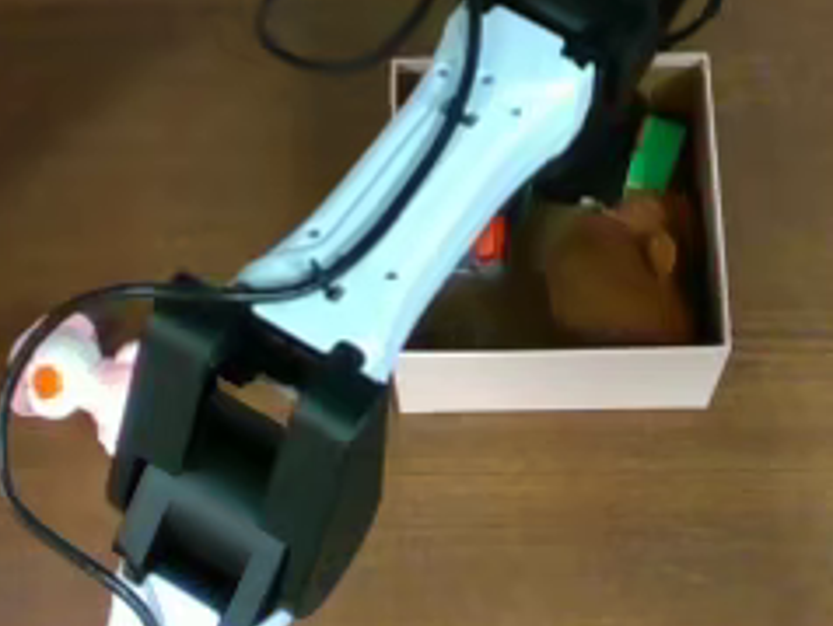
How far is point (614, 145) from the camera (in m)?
0.847
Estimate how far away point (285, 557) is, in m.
0.592
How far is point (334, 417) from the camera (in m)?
0.551
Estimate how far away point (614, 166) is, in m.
0.845
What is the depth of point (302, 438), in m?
0.558
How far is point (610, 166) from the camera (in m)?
0.844
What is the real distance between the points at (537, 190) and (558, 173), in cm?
2.1
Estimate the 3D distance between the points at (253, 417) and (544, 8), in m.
0.203
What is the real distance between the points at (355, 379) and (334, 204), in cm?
7.7
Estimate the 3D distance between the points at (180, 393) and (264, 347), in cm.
3.6
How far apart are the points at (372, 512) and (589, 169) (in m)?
0.281
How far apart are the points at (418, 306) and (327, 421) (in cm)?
7.5
